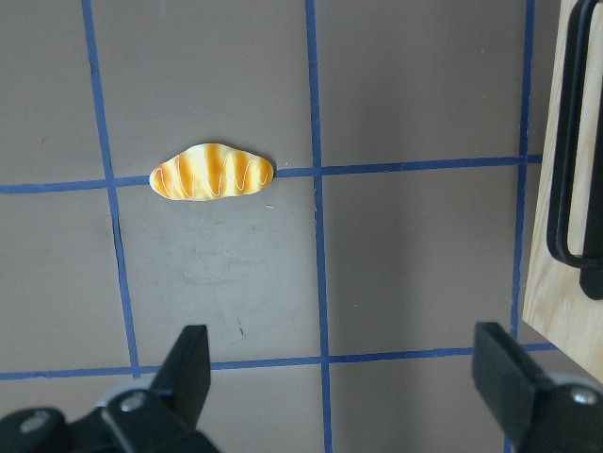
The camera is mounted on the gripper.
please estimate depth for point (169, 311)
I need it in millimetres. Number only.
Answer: 543
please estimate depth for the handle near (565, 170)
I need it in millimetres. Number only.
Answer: 284
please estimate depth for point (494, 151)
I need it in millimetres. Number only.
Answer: 509
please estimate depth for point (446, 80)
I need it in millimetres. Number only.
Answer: 492
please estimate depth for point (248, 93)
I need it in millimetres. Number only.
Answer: 491
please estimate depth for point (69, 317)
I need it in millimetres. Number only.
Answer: 542
